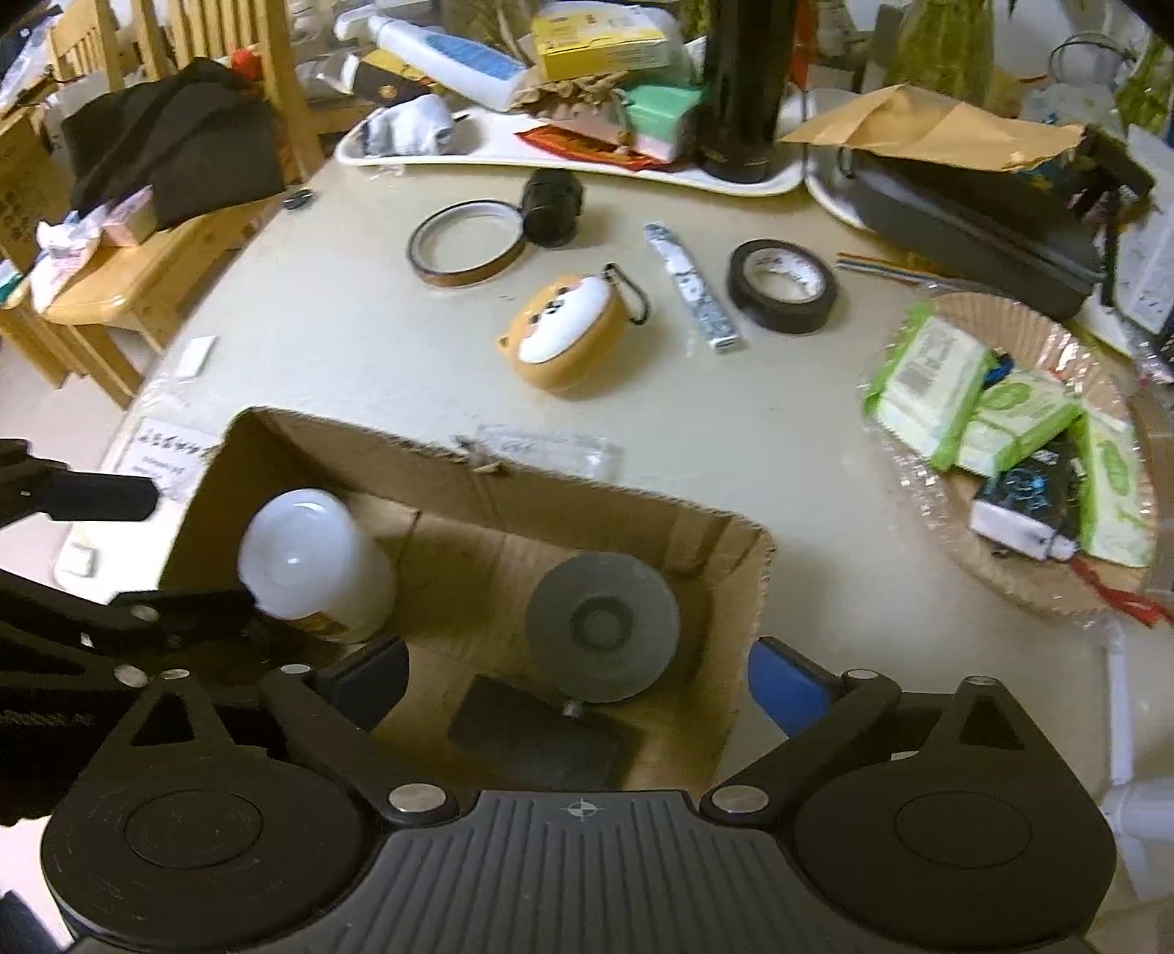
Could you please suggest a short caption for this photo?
Robot gripper above a cluttered table
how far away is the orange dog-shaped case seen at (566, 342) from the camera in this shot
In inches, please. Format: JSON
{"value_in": 10.2}
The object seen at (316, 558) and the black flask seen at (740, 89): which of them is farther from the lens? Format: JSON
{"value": "black flask"}
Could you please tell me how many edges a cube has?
Twelve edges
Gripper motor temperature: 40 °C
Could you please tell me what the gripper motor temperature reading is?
The gripper motor temperature is 40 °C.
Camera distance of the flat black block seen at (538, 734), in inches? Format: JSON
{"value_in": 8.4}
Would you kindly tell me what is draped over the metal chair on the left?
The chair is actually wooden, and a black cloth or bag is draped over it.
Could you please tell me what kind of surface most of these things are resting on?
They are on a pale, cluttered tabletop.
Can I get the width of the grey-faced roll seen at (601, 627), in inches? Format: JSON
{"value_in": 2.3}
